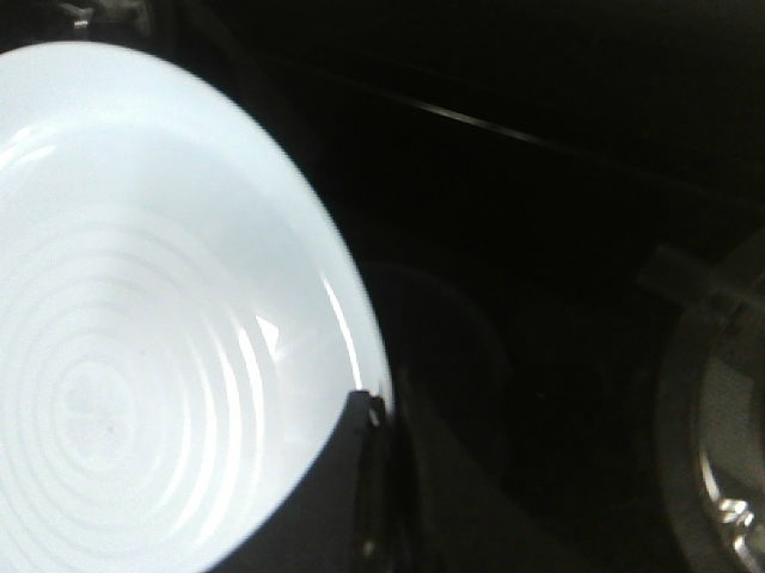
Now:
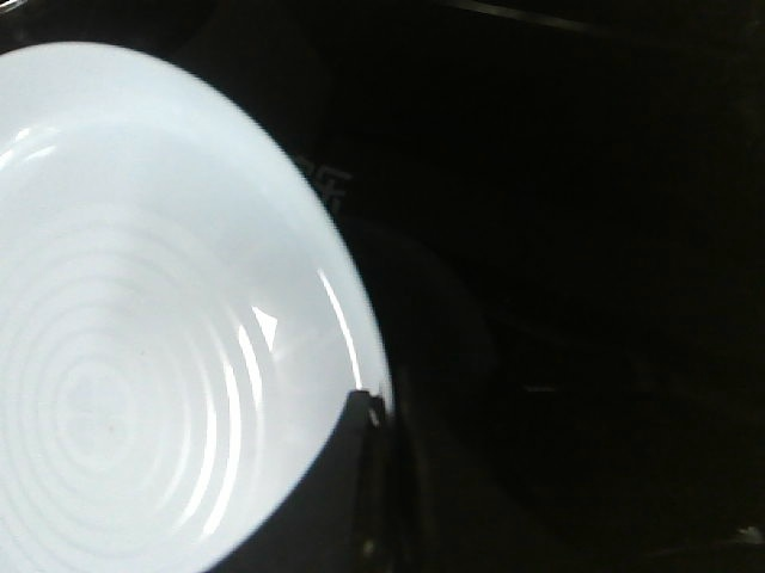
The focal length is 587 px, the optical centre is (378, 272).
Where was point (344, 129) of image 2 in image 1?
hidden
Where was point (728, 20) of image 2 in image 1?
[632, 364]
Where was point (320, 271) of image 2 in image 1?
moved
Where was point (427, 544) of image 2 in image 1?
on the gripper
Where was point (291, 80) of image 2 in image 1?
hidden
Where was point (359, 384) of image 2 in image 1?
moved
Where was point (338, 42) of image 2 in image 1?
hidden
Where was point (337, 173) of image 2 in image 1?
hidden
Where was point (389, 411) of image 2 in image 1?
on the gripper
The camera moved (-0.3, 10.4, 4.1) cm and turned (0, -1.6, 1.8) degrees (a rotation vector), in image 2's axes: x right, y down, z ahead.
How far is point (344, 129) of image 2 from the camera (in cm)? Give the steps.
In image 1: hidden, so can't triangulate
Estimated depth ≈ 20.4 cm
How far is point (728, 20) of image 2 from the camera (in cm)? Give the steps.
In image 1: (632, 364)
Lens distortion: small
Without the rotation = (632, 364) rotated by (0, 1.6, -1.8) degrees = (655, 357)
Shift in y = 357 - 20 = 337 px
Pixels from centre = 357 - 272 = 85 px
Depth = (focal length · move down - pixels from centre · move ahead) / shift = (587 · 10.4 - 85 · 4.1) / 337 = (6104.8 - 348.5) / 337 = 5756.3 / 337 = 17.1 cm
